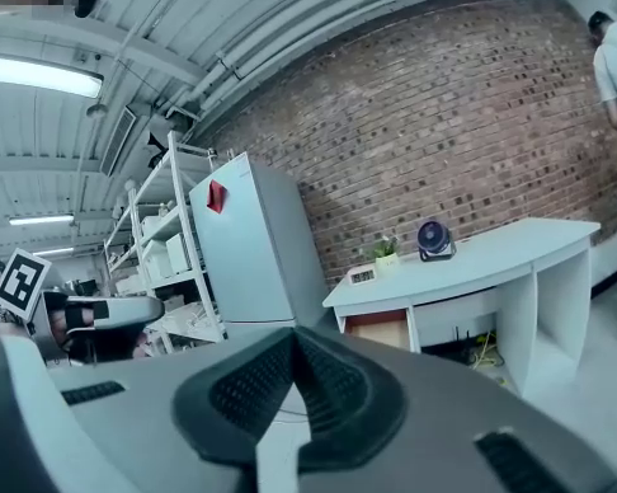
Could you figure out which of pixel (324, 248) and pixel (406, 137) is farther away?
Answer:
pixel (324, 248)
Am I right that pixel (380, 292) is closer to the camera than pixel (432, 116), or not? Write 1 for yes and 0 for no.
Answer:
1
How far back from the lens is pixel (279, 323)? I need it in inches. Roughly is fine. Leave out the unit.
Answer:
35
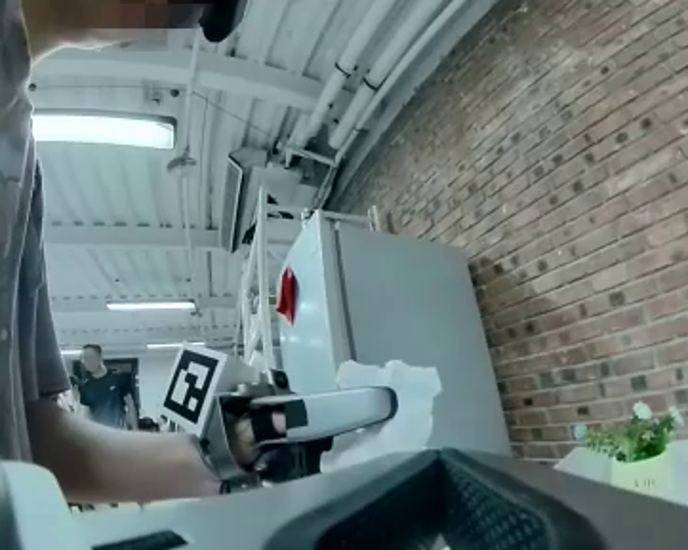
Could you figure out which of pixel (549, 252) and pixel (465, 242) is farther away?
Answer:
pixel (465, 242)
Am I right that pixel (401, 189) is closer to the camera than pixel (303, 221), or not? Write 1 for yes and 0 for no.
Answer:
0
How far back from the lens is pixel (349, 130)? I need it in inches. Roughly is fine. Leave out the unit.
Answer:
65
